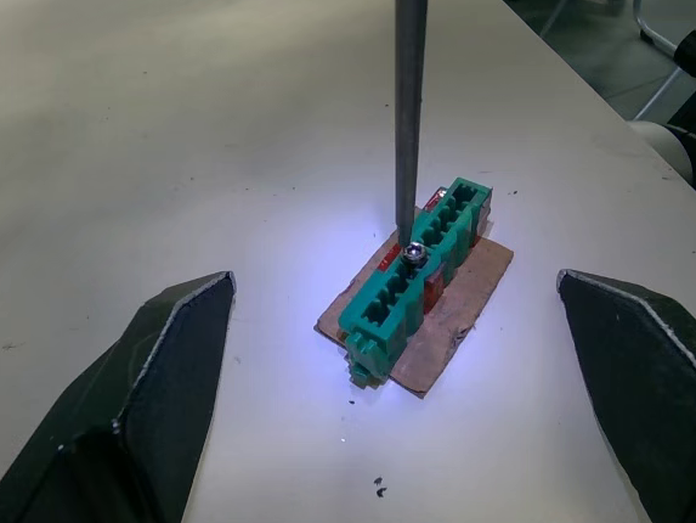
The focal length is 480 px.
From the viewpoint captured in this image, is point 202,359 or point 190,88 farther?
point 190,88

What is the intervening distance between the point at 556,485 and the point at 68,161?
157 millimetres

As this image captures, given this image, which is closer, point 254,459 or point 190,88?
point 254,459

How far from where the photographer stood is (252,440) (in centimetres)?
9.3

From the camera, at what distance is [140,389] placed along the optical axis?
64 mm

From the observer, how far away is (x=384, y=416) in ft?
0.309

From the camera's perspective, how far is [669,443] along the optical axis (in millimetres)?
67

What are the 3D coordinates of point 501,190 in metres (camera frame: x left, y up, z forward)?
(-0.041, 0.019, 0.126)

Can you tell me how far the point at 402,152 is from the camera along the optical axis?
0.081 m

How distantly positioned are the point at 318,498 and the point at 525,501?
0.037 metres

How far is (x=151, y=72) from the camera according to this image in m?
0.177

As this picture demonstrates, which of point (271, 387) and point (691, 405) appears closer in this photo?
point (691, 405)

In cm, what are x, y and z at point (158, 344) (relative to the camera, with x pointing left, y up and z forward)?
(2.7, -1.2, 6.9)

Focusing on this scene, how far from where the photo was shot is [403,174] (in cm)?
8.5

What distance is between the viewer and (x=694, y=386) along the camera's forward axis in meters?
0.063

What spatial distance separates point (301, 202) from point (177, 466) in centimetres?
7.4

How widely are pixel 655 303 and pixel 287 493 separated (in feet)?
0.232
